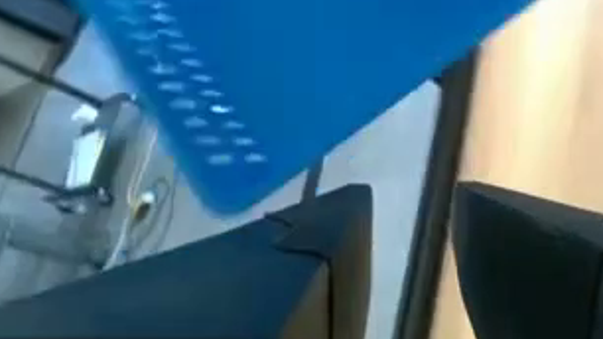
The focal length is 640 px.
Question: Please report the distance between the lens and the point at [26, 213]. Tell me briefly.
Answer: The camera is 130.7 in from the point at [26, 213].

Question: Work out which of the point at [542, 241] and the point at [588, 200] is closer to the camera. Tell me briefly.
Answer: The point at [542, 241] is closer.

Question: The point at [475, 198] nearer to the lens than the point at [87, 184]?
Answer: Yes.

Question: Depth of the point at [596, 190] from the viewer? Tell me briefly.
Answer: Looks like 17.7 in.

Question: From the camera, how far is the point at [79, 152]? Tell me briefly.
Answer: It's about 143.1 in away.

Question: Say how far the point at [542, 241] is from the point at [79, 152]. Tell me briefly.
Answer: Estimated: 148.5 in.

